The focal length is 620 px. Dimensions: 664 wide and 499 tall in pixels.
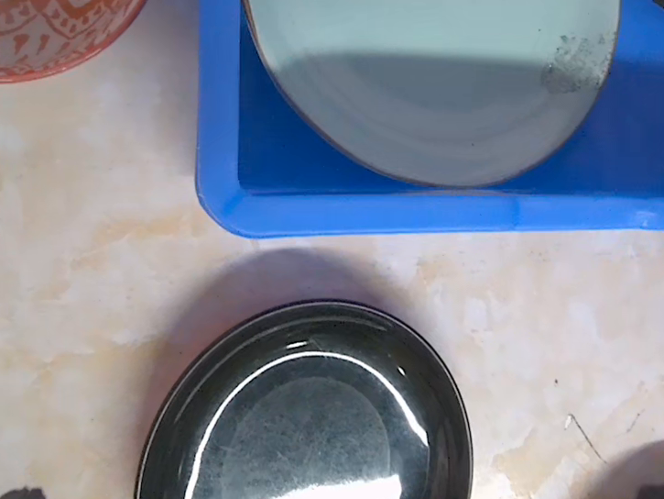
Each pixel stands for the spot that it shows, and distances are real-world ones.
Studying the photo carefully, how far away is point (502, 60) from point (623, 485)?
0.23 meters

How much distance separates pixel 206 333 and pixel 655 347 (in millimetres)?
250

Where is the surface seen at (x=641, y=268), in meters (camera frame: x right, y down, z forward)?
(0.174, 0.008, 0.349)

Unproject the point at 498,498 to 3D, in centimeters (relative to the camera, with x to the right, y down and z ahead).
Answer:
(8.6, 11.8, 33.3)

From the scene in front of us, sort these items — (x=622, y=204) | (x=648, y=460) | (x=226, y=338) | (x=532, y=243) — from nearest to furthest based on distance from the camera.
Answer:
(x=622, y=204) → (x=226, y=338) → (x=532, y=243) → (x=648, y=460)

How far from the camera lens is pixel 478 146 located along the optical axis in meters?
0.29

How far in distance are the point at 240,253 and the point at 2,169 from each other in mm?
106

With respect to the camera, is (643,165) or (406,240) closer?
(406,240)

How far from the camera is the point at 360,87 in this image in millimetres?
272

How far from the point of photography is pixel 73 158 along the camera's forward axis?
0.26 metres

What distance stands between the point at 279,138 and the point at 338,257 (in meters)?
0.06

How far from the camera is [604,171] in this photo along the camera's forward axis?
336mm

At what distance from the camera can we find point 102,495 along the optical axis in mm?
276

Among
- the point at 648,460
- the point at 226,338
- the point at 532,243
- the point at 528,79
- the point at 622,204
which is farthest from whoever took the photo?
the point at 648,460

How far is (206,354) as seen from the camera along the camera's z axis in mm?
257

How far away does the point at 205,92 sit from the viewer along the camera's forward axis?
185 mm

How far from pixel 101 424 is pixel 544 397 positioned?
8.73 inches

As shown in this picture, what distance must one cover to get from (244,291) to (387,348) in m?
0.07

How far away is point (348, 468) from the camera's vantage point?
0.978 feet

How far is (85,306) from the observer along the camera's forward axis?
26.8 cm

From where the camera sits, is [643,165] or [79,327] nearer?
[79,327]

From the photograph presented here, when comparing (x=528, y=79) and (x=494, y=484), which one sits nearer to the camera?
(x=528, y=79)

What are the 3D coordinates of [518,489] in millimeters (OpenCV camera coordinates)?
(98, 115, 335)
